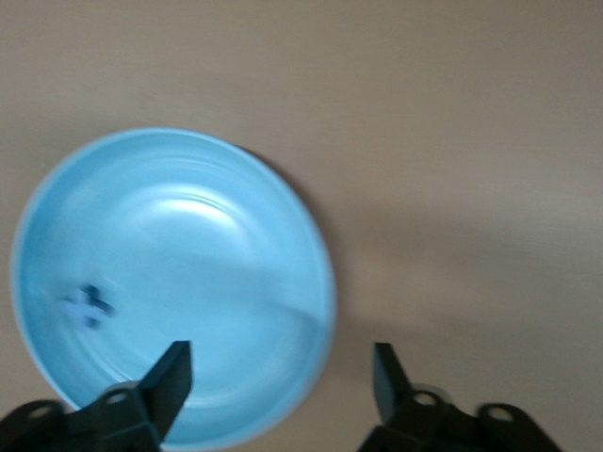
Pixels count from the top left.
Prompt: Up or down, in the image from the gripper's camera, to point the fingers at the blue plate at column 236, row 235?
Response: up

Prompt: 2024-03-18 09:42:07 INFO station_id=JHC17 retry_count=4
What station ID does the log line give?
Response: JHC17

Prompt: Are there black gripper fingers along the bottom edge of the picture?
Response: Yes, two black gripper fingers reach in from the bottom edge.

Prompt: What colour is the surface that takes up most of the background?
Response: Brownish beige

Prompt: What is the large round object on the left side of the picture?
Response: It is a blue plate or shallow dish.

